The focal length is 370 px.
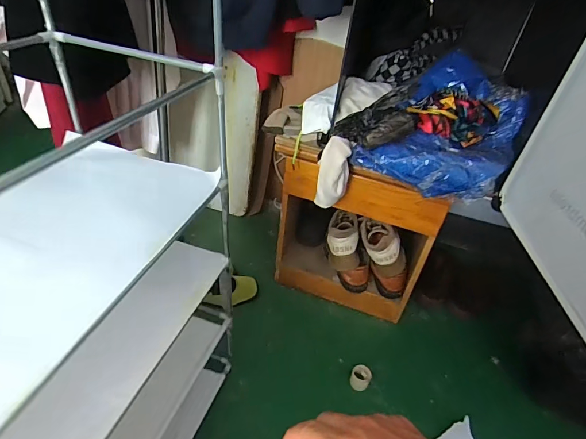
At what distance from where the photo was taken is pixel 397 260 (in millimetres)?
1052

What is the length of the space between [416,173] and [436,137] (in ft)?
0.435

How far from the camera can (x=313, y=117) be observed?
81.1 centimetres

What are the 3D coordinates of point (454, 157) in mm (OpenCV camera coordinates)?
(301, -116, 692)

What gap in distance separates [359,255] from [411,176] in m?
0.443

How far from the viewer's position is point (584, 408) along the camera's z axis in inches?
34.93

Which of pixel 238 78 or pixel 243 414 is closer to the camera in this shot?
pixel 243 414

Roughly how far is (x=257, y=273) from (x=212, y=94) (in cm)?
64.0

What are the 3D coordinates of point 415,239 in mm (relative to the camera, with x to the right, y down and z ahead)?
(337, 56, 1023)

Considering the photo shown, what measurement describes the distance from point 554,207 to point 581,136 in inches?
4.30

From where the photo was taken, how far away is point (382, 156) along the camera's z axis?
0.694 metres

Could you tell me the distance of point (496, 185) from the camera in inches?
28.29

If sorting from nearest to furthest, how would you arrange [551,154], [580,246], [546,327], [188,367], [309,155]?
[580,246] < [551,154] < [188,367] < [309,155] < [546,327]

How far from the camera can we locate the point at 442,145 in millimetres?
766

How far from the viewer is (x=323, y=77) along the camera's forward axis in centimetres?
120.3

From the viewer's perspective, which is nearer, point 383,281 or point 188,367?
point 188,367

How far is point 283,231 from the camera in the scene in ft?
3.427

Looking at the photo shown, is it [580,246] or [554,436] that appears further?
[554,436]

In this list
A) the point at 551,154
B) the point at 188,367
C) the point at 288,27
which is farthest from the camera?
the point at 288,27

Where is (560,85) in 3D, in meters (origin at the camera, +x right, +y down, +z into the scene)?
(0.429, -0.214, 0.597)

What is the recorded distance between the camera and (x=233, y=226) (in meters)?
1.436

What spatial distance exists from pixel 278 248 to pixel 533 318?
71.1cm

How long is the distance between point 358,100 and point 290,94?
533 millimetres
